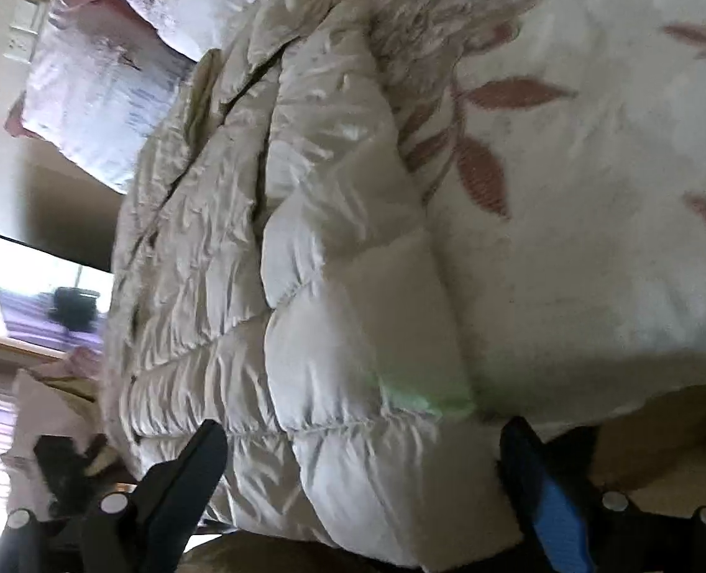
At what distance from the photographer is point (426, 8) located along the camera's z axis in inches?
6.60

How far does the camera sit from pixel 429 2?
0.549 ft

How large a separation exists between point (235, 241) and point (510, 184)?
0.118 meters

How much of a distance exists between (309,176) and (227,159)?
10.0cm

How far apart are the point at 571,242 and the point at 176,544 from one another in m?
0.122

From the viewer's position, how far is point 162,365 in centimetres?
22.5

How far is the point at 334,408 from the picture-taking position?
108mm

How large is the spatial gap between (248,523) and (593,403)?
0.508ft

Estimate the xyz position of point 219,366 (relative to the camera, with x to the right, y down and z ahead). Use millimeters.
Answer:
(-61, 36, 165)

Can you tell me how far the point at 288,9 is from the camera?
0.757ft

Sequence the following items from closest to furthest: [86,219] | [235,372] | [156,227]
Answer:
[235,372], [156,227], [86,219]

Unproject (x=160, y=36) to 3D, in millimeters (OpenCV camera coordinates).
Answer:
(-314, -417, 468)

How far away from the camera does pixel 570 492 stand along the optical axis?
6.3cm

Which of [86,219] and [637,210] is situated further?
[86,219]

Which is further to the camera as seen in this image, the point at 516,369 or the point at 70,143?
the point at 70,143

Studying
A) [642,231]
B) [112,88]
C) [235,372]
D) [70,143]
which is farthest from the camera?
[70,143]

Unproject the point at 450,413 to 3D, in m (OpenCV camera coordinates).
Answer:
(0.025, 0.032, 0.091)

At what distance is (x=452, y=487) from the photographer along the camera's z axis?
0.089 metres

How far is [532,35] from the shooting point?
0.112 m

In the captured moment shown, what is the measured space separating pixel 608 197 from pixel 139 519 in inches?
5.28

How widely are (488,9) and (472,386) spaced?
0.538 ft

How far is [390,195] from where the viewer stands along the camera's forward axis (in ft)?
0.381

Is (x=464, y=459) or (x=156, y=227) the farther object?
(x=156, y=227)
